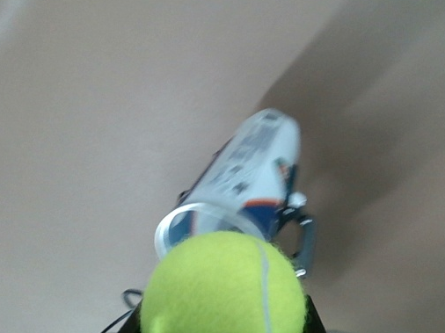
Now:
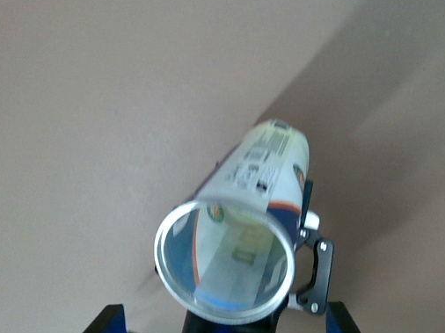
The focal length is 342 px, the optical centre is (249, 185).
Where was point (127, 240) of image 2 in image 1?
[148, 216]
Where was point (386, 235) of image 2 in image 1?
[377, 205]
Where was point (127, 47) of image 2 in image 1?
[138, 47]
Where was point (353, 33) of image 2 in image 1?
[339, 26]
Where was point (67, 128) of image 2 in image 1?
[90, 120]
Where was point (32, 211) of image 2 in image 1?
[64, 193]
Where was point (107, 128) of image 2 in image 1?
[125, 119]
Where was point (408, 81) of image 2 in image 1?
[391, 67]
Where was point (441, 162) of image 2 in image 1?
[424, 140]
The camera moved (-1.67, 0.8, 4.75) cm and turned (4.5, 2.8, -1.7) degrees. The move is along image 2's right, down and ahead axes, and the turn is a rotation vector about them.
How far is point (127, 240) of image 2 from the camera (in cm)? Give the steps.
In image 1: (148, 216)
Lens distortion: small
Without the rotation = (148, 216) rotated by (-4.5, -2.8, 1.7) degrees = (127, 241)
Shift in y = 241 − 240 = 1 px, too small to triangulate
Depth by eye ≈ 43.8 cm
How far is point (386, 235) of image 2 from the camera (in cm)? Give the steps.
In image 1: (377, 205)
Lens distortion: small
Without the rotation = (377, 205) rotated by (-4.5, -2.8, 1.7) degrees = (358, 235)
Shift in x = 358 − 386 = -28 px
Pixels from centre = 358 − 249 = 109 px
Depth = (focal length × move right − pixels from centre × move ahead) ÷ shift = (342 × (-1.67) − 109 × 4.75) ÷ (-28) = (-571.14 − 517.75) ÷ (-28) = -1088.89 ÷ (-28) = 38.9 cm
